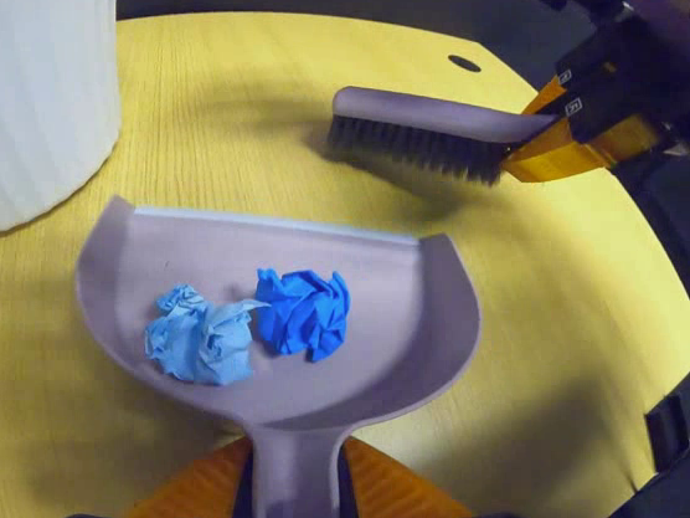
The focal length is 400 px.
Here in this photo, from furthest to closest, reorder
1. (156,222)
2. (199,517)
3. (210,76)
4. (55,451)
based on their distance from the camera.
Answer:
(210,76), (156,222), (55,451), (199,517)

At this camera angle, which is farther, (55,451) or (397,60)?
(397,60)

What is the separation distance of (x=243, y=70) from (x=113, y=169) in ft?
0.646

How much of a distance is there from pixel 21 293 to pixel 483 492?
32.6 cm

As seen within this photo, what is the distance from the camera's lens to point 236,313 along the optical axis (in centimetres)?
17.6

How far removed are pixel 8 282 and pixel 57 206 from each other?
73mm

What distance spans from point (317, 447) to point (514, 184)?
357mm

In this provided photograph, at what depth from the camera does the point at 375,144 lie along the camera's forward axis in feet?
0.970

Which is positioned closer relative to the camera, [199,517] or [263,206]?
[199,517]

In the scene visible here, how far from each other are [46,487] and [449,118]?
0.357m

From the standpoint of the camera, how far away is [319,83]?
14.92 inches

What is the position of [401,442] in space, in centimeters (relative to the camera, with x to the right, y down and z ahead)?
(3.6, 11.8, 20.4)

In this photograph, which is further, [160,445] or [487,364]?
[487,364]

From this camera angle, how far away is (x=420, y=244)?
0.252 metres

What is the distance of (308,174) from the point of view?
0.984ft

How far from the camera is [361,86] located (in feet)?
1.301

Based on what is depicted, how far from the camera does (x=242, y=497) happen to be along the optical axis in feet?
0.301

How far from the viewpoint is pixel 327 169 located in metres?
0.308

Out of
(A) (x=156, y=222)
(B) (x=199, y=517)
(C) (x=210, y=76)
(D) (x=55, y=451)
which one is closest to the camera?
(B) (x=199, y=517)

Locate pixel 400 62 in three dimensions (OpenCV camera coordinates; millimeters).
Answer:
(79, -289, 455)

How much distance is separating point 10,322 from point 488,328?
31.7 cm

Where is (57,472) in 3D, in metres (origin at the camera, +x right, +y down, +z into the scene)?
(-0.148, 0.125, 0.138)

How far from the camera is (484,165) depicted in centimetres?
27.5
